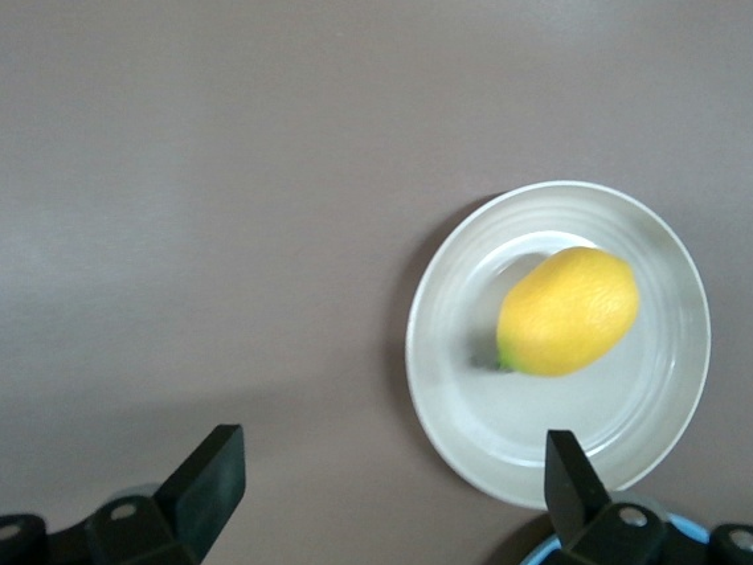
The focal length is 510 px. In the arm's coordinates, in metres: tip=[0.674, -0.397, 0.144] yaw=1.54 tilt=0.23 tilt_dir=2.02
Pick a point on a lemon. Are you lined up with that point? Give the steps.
Lemon: pixel (569, 310)
Spot straight below the gripper: (360, 369)
Error right in the picture ≈ 0.103 m
Error up in the picture ≈ 0.036 m
Picture right, in the arm's axes = (cos(yaw), sin(yaw)) = (cos(1.54), sin(1.54)) = (0.031, 1.000)
Picture up, in the arm's axes = (-sin(yaw), cos(yaw)) = (-1.000, 0.031)
Move = error right * picture right + error up * picture up = 0.103 * (0.031, 1.000) + 0.036 * (-1.000, 0.031) = (-0.033, 0.104) m
Target = tip + move = (0.674, -0.397) + (-0.033, 0.104) = (0.641, -0.293) m
Distance to move = sqrt((-0.033)^2 + 0.104^2) = 0.109 m
Lined up (within 0.02 m)? 0.109 >= 0.02, so no
